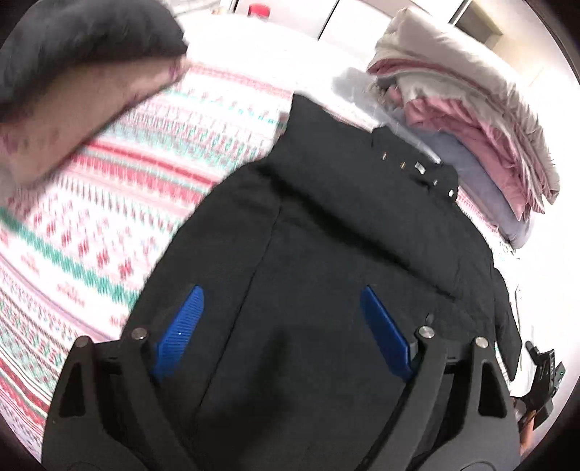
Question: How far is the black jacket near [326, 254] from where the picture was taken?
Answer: 21.7 cm

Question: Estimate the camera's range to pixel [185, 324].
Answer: 8.9 cm

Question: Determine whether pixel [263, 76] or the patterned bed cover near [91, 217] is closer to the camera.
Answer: the patterned bed cover near [91, 217]

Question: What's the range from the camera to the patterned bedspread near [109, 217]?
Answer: 17.0 cm

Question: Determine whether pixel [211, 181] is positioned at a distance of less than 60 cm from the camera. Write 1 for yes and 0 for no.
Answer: 1

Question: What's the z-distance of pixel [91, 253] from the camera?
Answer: 14.8 cm

